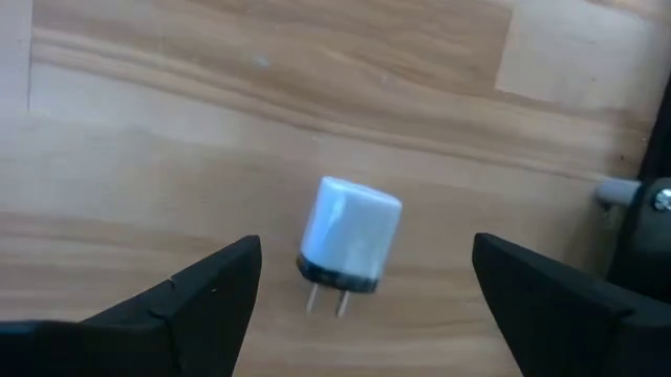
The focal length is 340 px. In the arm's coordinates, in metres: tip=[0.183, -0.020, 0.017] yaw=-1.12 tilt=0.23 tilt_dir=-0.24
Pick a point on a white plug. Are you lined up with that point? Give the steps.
White plug: at (348, 243)
Where the gripper would land: (367, 235)
Error right in the image ≈ -0.007 m
Error up in the image ≈ -0.002 m
Image right, in the arm's axes = (cos(yaw), sin(yaw)) = (cos(-1.12), sin(-1.12)) = (0.436, -0.900)
Image up, in the arm's axes = (-sin(yaw), cos(yaw)) = (0.900, 0.436)
Move = error right × image right + error up × image up = -0.007 × (0.436, -0.900) + (-0.002) × (0.900, 0.436) = (-0.005, 0.005) m
New position = tip + move = (0.183, -0.020) + (-0.005, 0.005) = (0.178, -0.015) m
Length of the move = √((-0.005)² + 0.005²) = 0.007 m
Lined up (within 0.02 m)? 0.007 < 0.02, so yes
